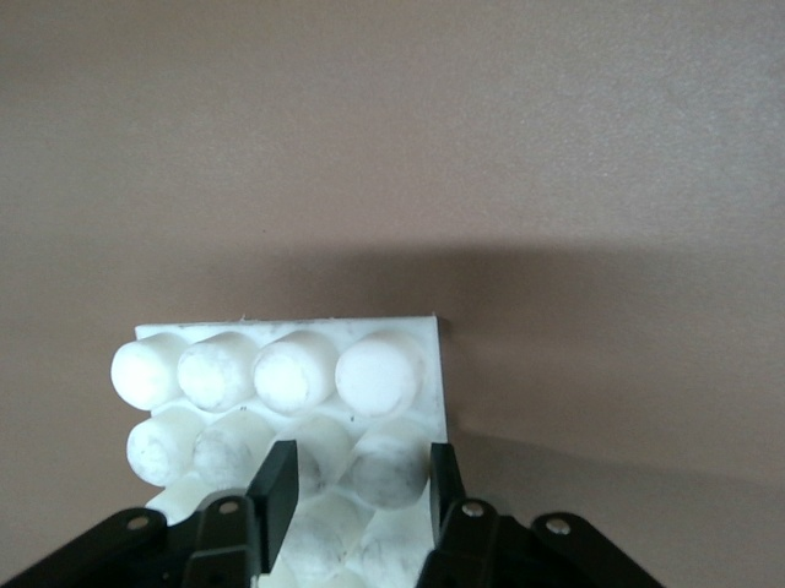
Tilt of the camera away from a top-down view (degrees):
21°
